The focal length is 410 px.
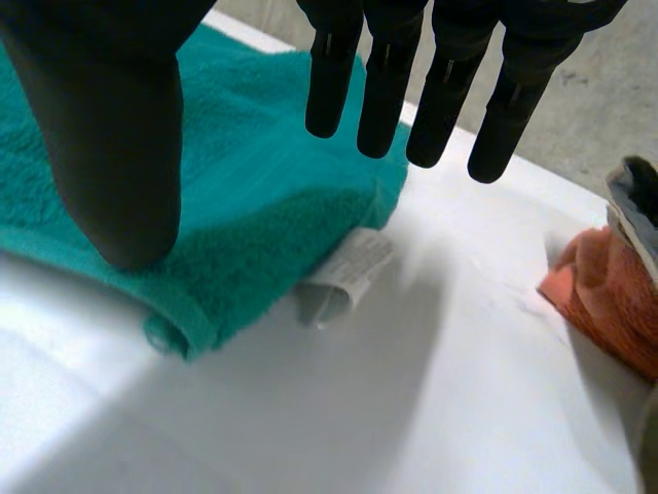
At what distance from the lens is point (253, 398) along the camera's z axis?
12.8 cm

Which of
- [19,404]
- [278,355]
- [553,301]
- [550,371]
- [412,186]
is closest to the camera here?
[19,404]

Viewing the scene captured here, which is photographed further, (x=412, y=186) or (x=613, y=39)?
(x=613, y=39)

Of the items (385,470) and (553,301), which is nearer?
(385,470)

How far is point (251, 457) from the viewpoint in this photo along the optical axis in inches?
4.49

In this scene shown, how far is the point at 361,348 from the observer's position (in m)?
0.16

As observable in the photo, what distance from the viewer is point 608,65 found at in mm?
466

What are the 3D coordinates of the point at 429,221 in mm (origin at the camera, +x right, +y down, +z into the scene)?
(65, -14, 254)

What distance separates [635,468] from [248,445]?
0.15 metres

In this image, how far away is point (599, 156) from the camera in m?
0.51

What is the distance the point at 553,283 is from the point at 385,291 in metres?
0.11

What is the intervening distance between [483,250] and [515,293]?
0.04 m

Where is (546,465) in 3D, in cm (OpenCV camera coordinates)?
(7.8, 7.9, 14.2)

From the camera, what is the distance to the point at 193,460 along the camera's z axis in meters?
0.11

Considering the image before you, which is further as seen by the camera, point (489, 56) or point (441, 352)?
point (489, 56)

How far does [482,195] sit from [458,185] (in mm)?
22

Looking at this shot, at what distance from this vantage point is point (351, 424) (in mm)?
131

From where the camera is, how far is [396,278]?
0.649 feet

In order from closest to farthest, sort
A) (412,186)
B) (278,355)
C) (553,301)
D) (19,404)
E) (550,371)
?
1. (19,404)
2. (278,355)
3. (550,371)
4. (553,301)
5. (412,186)

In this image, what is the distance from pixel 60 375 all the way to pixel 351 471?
89 millimetres

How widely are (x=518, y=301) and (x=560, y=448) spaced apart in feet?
0.27

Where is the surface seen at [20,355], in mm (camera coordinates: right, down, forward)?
(-88, 32, 116)

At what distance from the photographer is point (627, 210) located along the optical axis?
0.660ft
